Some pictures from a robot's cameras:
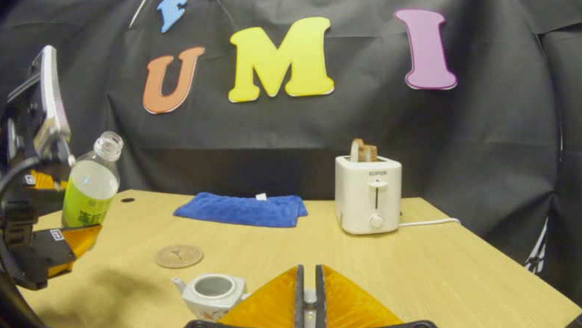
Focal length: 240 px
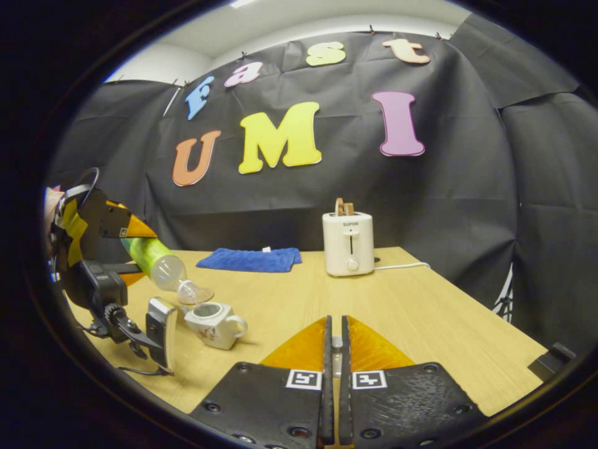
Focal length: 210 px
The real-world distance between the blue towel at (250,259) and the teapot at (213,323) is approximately 49 cm.
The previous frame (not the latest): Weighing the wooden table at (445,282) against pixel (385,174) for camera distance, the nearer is the wooden table at (445,282).
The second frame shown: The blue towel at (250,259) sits 69 cm from the camera.
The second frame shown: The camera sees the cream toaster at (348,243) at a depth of 48 cm.
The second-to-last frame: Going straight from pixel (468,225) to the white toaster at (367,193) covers 47 cm.
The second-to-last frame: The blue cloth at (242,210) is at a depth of 65 cm.
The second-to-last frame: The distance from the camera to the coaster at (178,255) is 39 cm.
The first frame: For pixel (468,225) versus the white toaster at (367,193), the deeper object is pixel (468,225).
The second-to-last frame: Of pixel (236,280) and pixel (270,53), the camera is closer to pixel (236,280).
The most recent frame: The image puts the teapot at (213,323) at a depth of 21 cm.
